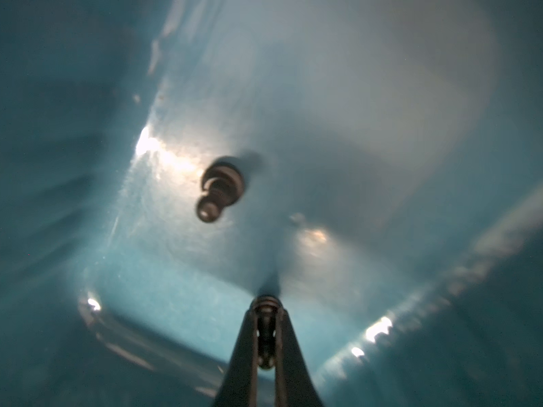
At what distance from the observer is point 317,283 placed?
0.105 metres

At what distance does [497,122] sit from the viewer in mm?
74

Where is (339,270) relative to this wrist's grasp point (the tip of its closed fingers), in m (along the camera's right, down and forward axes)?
(0.033, -0.019, 0.005)

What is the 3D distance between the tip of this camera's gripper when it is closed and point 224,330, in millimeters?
34

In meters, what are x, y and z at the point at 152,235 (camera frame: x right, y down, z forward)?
(-0.050, 0.012, 0.096)

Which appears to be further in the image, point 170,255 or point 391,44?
point 170,255

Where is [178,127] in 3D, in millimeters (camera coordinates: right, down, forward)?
(-32, -25, 77)

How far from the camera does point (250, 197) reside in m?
0.087

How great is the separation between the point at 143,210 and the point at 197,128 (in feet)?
0.132

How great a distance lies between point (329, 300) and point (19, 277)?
0.380ft

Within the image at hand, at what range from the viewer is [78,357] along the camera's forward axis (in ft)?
0.338

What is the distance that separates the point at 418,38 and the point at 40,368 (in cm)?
17.4

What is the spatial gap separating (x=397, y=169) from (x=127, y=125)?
94 millimetres

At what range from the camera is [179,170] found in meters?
0.083

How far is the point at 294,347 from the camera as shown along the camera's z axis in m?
0.073

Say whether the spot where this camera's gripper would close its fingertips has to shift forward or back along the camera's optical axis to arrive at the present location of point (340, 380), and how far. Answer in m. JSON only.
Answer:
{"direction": "forward", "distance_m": 0.028}

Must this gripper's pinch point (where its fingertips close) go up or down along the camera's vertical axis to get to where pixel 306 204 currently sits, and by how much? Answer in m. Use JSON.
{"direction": "up", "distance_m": 0.046}

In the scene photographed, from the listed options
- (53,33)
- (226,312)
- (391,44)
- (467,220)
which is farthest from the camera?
(226,312)

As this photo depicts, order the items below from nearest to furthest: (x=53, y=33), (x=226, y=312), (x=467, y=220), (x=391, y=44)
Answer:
(x=53, y=33) → (x=391, y=44) → (x=467, y=220) → (x=226, y=312)

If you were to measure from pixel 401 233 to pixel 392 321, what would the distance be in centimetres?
4.5

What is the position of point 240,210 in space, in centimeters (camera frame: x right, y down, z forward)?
(-1.2, 0.2, 9.0)

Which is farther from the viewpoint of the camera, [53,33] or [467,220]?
[467,220]

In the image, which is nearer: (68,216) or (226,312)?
(68,216)

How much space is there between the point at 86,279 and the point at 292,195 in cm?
10.1

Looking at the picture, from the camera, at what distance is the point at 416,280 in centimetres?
10.2

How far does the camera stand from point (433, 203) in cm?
8.6

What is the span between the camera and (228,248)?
0.321 ft
